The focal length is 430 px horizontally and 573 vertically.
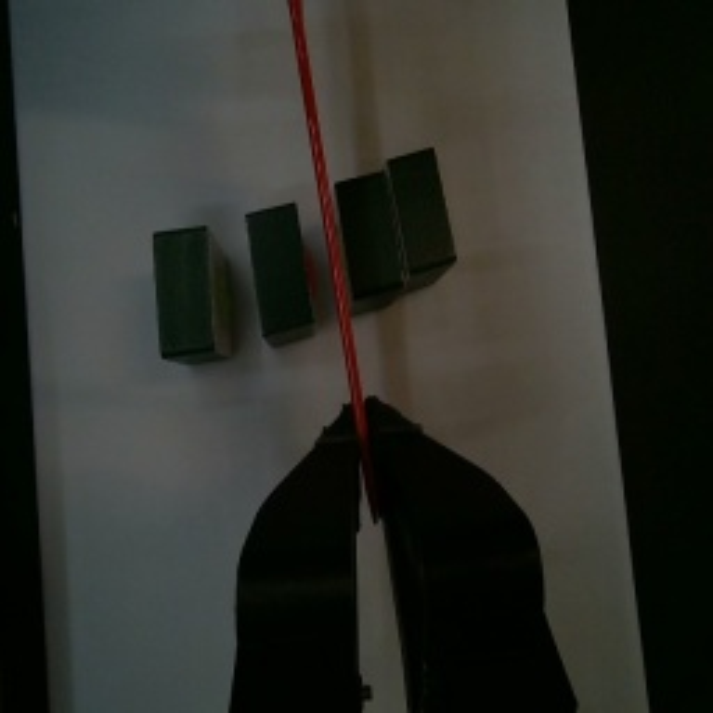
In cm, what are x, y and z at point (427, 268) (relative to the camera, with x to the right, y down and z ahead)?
(2.5, -2.5, 15.3)

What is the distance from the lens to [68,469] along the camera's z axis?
0.583 ft

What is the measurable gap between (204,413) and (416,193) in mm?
110

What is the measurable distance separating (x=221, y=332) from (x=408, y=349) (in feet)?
0.26

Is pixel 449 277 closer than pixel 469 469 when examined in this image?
No

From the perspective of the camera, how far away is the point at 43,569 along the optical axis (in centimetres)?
17.6

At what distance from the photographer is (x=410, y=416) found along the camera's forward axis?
0.19 metres

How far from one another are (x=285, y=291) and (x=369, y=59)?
9.8 cm

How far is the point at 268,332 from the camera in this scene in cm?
15.1

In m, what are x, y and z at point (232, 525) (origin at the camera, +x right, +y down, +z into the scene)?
(-0.053, 0.051, 0.181)

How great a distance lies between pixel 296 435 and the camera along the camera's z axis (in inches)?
7.27

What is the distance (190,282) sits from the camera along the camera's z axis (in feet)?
0.50

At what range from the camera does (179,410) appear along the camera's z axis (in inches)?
7.15

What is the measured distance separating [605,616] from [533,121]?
173mm

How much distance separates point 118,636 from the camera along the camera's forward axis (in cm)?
17.7

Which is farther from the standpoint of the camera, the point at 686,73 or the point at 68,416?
the point at 686,73

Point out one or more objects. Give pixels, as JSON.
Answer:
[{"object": "knife", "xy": [324, 196]}]

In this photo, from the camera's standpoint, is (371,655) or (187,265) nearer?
(187,265)
